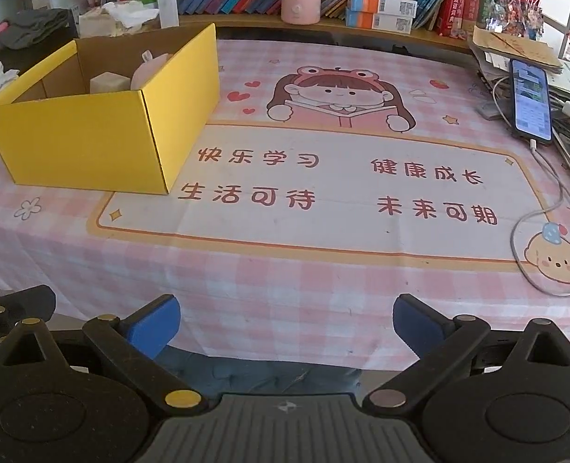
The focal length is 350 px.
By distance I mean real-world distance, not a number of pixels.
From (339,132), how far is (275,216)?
0.166 m

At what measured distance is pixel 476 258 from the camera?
0.290 m

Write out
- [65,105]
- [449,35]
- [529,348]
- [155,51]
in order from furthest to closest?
[449,35] → [155,51] → [65,105] → [529,348]

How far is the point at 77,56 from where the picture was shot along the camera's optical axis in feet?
1.382

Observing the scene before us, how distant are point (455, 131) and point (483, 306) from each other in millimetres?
282

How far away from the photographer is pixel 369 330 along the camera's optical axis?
289mm

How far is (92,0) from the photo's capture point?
2.420 feet

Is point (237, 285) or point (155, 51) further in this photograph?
point (155, 51)

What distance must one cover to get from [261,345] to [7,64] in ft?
3.031

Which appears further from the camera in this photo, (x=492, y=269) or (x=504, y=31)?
(x=504, y=31)

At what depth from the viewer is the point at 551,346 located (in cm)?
6.7

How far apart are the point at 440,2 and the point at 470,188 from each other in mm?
561

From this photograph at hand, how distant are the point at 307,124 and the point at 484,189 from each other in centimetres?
23.4

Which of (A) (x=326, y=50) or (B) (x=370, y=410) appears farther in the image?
(A) (x=326, y=50)

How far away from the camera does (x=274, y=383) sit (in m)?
0.869

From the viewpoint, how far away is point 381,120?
0.444 metres

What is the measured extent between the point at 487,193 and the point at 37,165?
1.717 ft

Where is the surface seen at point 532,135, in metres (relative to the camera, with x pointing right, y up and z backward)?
(0.377, 0.141, -0.416)

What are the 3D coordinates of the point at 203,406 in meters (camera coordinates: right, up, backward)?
(-0.015, -0.032, -0.056)

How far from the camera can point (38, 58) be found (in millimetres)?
630

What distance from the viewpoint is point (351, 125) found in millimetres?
431

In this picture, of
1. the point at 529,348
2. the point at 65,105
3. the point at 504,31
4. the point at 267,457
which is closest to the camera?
the point at 267,457

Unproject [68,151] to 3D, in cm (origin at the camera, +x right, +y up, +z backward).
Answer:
(-22.3, 8.0, -30.2)
